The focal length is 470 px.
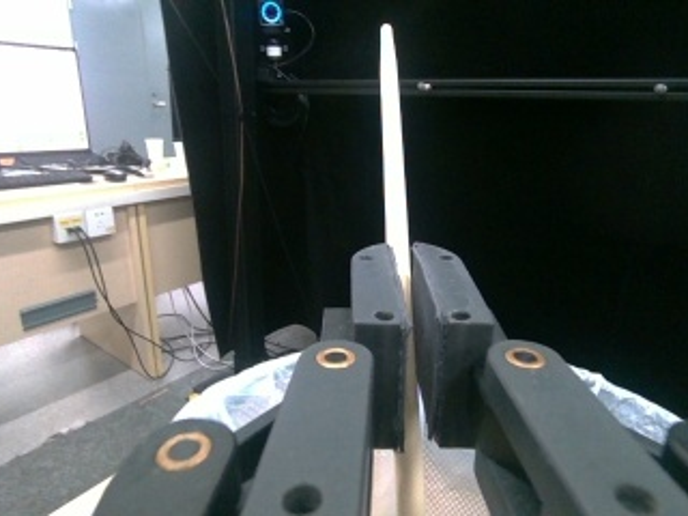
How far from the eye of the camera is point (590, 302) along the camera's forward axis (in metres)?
1.048

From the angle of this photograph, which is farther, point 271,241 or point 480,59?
point 271,241

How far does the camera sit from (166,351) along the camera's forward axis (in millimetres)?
1969

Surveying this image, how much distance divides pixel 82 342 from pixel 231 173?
1145 mm

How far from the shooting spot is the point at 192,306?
2.031 metres

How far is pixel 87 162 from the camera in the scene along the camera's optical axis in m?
1.763

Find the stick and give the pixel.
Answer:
(392, 130)

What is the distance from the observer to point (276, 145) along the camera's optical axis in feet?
5.004

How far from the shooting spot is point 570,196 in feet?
3.357

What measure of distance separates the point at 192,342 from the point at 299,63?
4.160 ft

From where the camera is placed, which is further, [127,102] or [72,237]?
[127,102]

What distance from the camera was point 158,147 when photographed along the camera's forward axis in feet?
6.856

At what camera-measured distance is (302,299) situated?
1.749 metres

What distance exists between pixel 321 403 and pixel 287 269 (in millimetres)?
1641

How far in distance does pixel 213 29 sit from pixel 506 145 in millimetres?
866

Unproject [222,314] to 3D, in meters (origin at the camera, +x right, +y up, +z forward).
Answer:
(-0.425, -0.200, 1.647)

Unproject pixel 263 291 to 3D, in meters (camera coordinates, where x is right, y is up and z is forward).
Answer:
(-0.285, -0.118, 1.665)

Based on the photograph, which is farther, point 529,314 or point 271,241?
point 271,241
